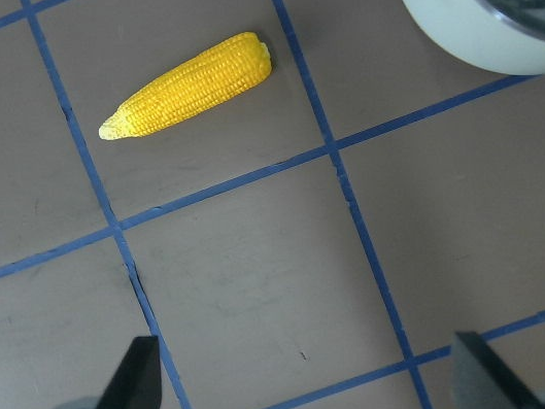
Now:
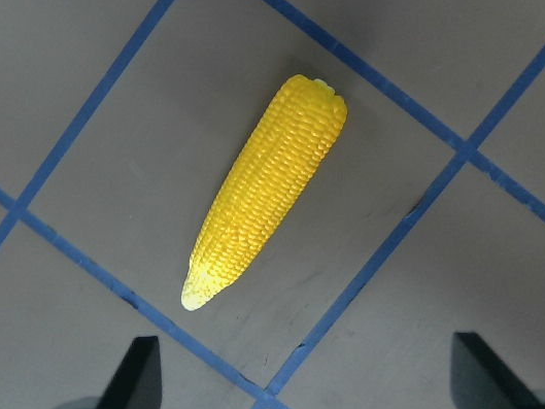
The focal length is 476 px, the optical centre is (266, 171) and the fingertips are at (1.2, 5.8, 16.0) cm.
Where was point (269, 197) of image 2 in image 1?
[190, 92]
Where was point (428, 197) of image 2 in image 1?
[291, 161]
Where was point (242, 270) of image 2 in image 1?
[148, 131]
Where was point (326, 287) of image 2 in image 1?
[195, 180]
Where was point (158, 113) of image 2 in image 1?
[156, 5]
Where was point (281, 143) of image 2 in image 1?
[216, 65]
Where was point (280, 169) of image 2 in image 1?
[207, 80]
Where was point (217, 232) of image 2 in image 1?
[147, 96]
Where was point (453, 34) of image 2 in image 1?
[365, 71]
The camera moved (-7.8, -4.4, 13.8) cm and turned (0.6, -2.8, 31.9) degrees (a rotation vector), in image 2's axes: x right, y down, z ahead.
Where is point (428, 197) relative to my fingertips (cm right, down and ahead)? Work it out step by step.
In image 1: (291, 161)
Lens distortion: small
Without the rotation = (291, 161) rotated by (-0.6, 2.8, -31.9) degrees = (305, 148)
Shift in x = 305 - 428 = -123 px
Pixels from centre = 305 - 266 = 39 px
Depth = (focal length · move right - pixels from centre · move ahead) / shift = (476 · (-7.8) - 39 · 13.8) / (-123) = (-3712.8 - 538.2) / (-123) = -4251 / (-123) = 34.6 cm
Right of the camera = (x - centre x) · depth / focal length = (428 - 266) · 34.6 / 476 = 11.8 cm
Down from the camera = (y - centre y) · depth / focal length = (197 - 171) · 34.6 / 476 = 1.9 cm
Offset = (right, down, depth) - fingertips = (11.8, 1.9, 34.6) - (1.2, 5.8, 16.0) = (10.6, -3.9, 18.6) cm
Would closing now pinch that exact spot? no
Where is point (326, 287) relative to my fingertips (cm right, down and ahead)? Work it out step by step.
In image 1: (195, 180)
Lens distortion: small
Without the rotation = (195, 180) rotated by (-0.6, 2.8, -31.9) degrees = (234, 214)
Shift in x = 234 - 326 = -92 px
Pixels from centre = 234 - 266 = -32 px
Depth = (focal length · move right - pixels from centre · move ahead) / shift = (476 · (-7.8) - (-32) · 13.8) / (-92) = (-3712.8 - (-441.6)) / (-92) = -3271.2 / (-92) = 35.6 cm
Right of the camera = (x - centre x) · depth / focal length = (326 - 266) · 35.6 / 476 = 4.5 cm
Down from the camera = (y - centre y) · depth / focal length = (287 - 171) · 35.6 / 476 = 8.7 cm
Offset = (right, down, depth) - fingertips = (4.5, 8.7, 35.6) - (1.2, 5.8, 16.0) = (3.3, 2.9, 19.6) cm
Would closing now pinch that exact spot? no
